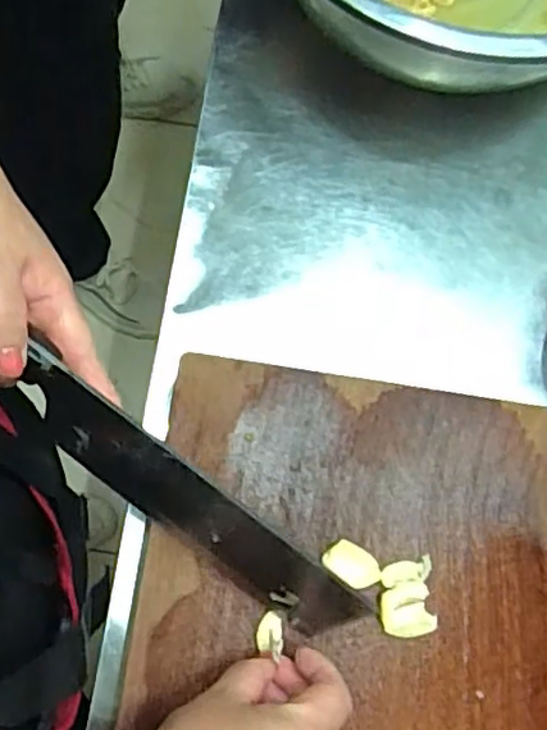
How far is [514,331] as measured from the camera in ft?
1.755

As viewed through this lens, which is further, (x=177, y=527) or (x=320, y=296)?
(x=320, y=296)

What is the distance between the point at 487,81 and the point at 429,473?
0.267m

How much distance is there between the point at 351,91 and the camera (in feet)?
1.856

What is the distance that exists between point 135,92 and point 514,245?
980mm

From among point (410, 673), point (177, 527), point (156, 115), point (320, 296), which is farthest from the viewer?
point (156, 115)

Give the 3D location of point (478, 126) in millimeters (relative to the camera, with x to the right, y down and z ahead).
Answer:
(148, -174, 574)

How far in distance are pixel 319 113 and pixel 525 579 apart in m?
0.352

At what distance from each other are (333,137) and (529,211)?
0.151 metres

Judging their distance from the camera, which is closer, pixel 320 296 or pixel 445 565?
pixel 445 565

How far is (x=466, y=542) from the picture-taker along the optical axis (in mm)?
469

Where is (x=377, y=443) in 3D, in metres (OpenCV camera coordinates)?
(0.065, 0.051, 0.481)

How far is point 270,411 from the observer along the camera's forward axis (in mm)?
476

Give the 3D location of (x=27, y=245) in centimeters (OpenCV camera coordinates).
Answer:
(-11.8, -5.7, 34.8)

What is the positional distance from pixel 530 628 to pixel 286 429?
0.627ft

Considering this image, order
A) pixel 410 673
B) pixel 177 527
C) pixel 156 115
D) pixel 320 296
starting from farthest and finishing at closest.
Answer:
pixel 156 115 > pixel 320 296 > pixel 410 673 > pixel 177 527

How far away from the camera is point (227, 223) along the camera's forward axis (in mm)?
537

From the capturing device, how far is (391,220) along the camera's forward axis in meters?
0.549

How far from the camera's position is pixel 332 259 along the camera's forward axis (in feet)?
1.763

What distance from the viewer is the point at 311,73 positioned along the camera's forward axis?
22.32 inches

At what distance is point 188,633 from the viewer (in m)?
0.438

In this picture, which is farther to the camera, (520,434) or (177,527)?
(520,434)

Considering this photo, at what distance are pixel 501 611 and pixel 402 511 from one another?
0.084m
